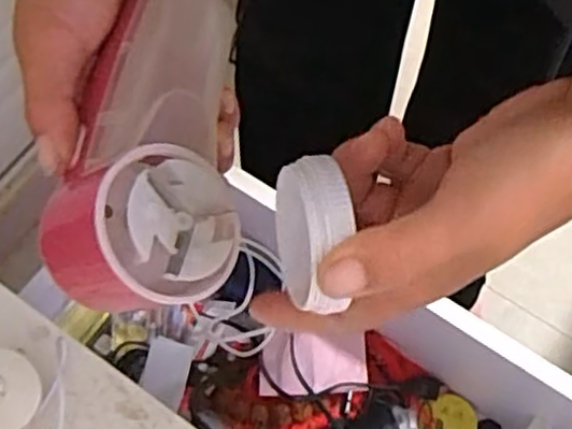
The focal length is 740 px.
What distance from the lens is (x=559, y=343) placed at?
959 millimetres

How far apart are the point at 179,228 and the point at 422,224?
3.39 inches

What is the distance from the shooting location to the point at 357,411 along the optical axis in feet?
1.945

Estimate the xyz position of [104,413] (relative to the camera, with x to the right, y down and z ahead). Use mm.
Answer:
(-113, 126, 460)

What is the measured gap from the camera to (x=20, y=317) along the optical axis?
1.600 feet

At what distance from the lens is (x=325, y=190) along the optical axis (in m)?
0.249

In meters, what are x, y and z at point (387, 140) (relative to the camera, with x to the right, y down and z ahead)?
(0.040, -0.027, 0.290)

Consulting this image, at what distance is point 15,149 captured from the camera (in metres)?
0.917

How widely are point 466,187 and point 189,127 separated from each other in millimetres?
110

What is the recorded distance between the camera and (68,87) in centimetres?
29.7

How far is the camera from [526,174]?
9.23 inches

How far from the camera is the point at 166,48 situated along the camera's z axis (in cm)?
31.0

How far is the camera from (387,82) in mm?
712

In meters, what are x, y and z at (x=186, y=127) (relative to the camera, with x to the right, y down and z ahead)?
(-0.037, -0.031, 0.289)
